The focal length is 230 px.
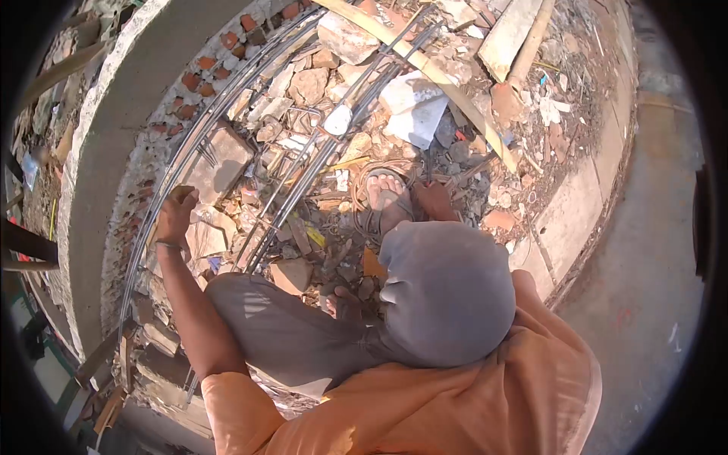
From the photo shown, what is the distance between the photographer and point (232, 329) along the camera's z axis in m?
0.304

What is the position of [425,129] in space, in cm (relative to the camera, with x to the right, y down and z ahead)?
(15.3, -20.6, 46.8)

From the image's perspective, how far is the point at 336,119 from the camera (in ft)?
1.273

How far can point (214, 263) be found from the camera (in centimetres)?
60.8

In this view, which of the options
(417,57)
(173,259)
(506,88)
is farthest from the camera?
(506,88)

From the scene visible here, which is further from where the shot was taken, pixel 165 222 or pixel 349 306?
pixel 349 306

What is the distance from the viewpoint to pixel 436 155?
591mm

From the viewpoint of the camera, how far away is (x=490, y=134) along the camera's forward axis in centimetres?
44.4

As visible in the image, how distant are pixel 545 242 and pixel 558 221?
12.1cm

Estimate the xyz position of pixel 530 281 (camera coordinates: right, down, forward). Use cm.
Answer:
(24.1, 8.1, 24.7)

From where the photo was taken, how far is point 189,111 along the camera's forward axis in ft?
1.362

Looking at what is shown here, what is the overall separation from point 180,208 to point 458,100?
592mm

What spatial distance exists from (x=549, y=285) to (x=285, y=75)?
4.540ft

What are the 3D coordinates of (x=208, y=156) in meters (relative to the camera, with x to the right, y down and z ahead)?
(-0.356, -0.161, 0.464)

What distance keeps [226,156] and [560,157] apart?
1136 millimetres

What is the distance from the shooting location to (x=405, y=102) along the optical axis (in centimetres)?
41.5

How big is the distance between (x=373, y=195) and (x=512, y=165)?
0.364 m

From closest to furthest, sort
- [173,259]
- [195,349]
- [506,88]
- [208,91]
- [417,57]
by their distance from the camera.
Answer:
[195,349] < [173,259] < [417,57] < [208,91] < [506,88]

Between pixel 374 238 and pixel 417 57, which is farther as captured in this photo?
pixel 374 238

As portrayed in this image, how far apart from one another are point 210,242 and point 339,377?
503mm

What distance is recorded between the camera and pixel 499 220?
70.0cm

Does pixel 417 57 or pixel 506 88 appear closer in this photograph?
pixel 417 57

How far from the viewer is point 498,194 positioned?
65.6cm
